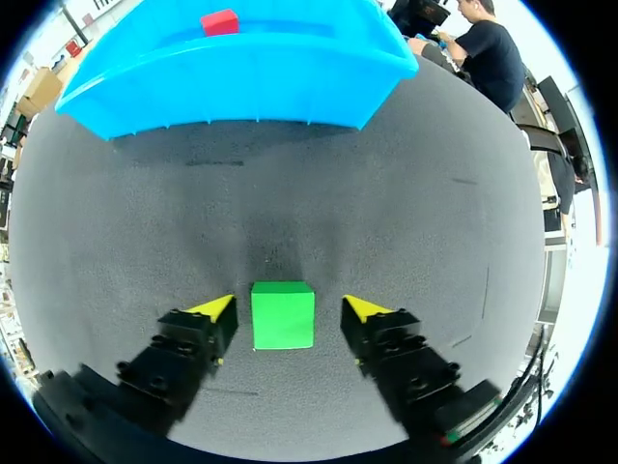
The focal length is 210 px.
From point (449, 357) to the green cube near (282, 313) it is 176 millimeters.
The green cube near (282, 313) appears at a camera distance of 85 millimeters.
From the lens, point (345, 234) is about 120 millimeters away.
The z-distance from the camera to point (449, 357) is 121 millimeters.
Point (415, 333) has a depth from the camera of 66 millimeters.
